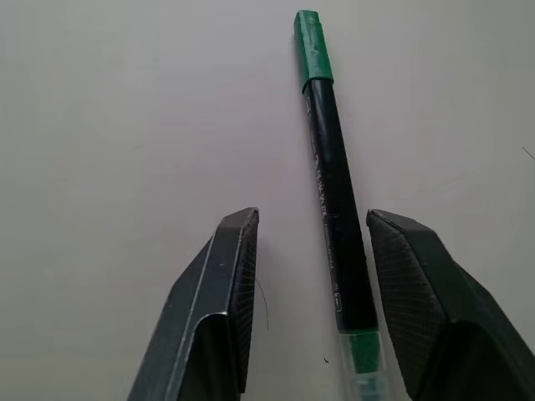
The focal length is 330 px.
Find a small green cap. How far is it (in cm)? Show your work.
Location: (314, 66)
Endpoints: (297, 52), (325, 46)
Size in the image = √((325 − 297)² + (52 − 46)²) = 29 px
Physical size ≈ 1.1 cm
Depth = focal length × physical size / size in the image = 330 × 1.1 / 29 = 12.5 cm
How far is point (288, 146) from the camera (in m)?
0.119
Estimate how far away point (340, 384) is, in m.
0.094
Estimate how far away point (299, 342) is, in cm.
9.6
